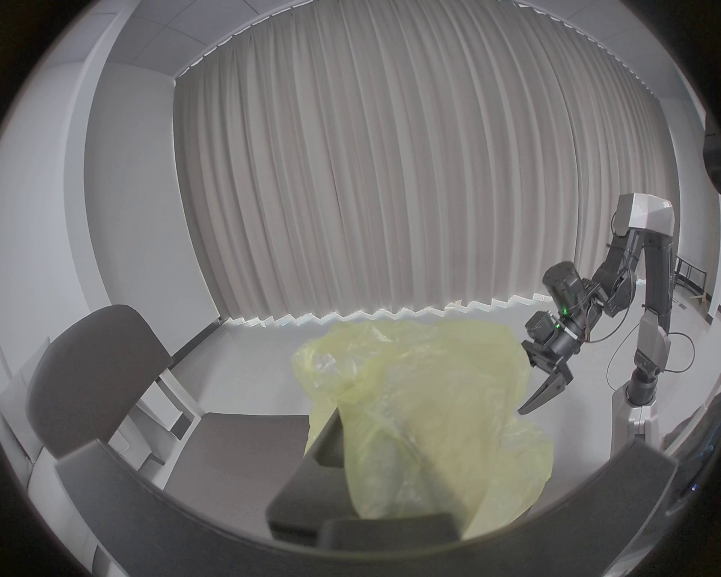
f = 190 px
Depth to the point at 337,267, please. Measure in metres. 1.461
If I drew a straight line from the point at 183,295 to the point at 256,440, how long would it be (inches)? 70.9
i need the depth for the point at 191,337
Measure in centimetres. 145.2
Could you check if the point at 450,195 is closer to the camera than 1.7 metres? Yes.
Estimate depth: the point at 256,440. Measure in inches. 12.8
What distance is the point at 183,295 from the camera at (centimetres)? 140.5
